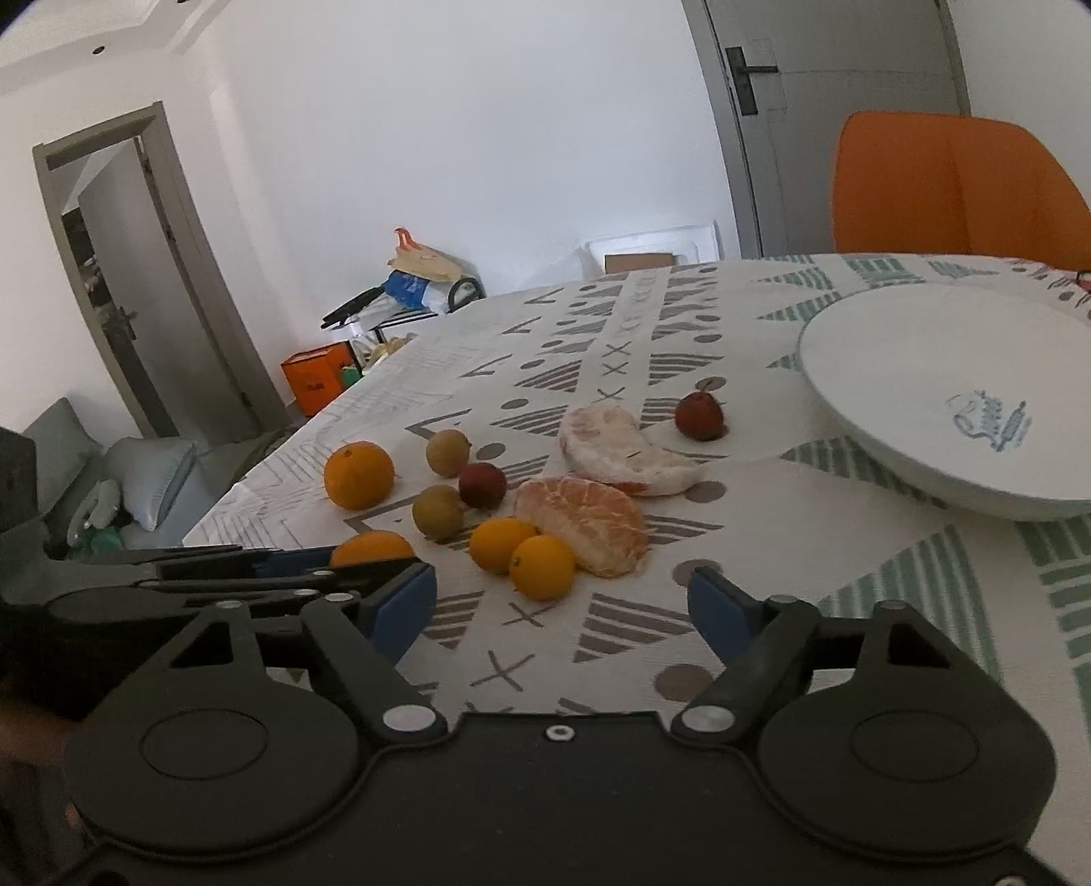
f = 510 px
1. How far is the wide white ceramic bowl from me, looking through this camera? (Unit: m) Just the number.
0.212
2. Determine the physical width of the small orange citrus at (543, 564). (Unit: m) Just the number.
0.025
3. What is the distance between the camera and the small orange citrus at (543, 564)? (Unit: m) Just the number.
0.189
